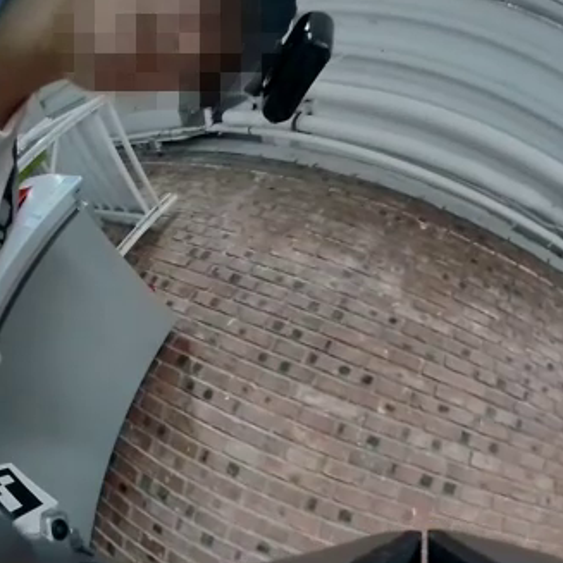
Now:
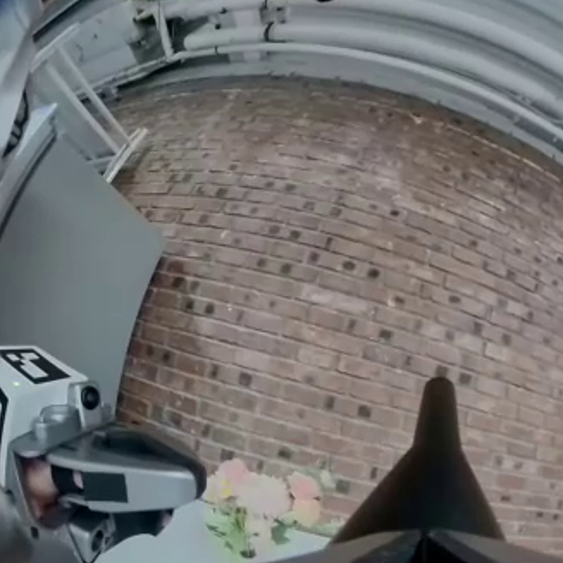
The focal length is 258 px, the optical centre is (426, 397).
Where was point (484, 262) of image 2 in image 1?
[475, 371]
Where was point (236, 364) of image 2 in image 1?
[226, 453]
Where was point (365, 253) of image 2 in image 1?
[361, 359]
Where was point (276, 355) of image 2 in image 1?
[265, 451]
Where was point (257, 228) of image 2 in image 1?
[262, 321]
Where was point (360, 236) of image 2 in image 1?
[358, 342]
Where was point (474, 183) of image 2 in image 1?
[470, 291]
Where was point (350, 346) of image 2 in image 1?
[337, 451]
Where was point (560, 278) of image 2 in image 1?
[550, 384]
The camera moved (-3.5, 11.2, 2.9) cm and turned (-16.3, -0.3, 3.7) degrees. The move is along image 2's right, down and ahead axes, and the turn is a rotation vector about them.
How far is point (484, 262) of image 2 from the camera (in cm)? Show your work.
Same point in image 1: (475, 371)
Lens distortion: too large to triangulate
Depth by eye: about 84.1 cm
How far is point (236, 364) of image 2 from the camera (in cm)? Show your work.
Same point in image 1: (226, 453)
Lens distortion: too large to triangulate
Depth by eye: about 65.8 cm
